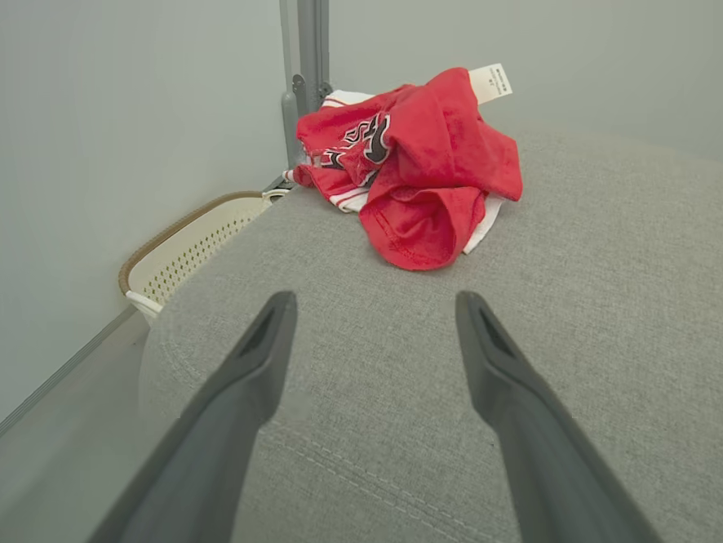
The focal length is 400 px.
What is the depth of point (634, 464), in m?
0.190
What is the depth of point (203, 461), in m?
0.064
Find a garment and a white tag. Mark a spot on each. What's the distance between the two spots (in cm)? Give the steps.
Garment: at (408, 164), depth ≈ 28.4 cm
White tag: at (491, 86), depth ≈ 30.5 cm
Gap in the image plane ≈ 9.4 cm
Depth gap = 30.5 − 28.4 = 2.1 cm
Total distance = √(gap in the image plane² + depth gap²) = √(9.4² + 2.1²) = 9.6 cm
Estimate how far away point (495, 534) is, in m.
0.181
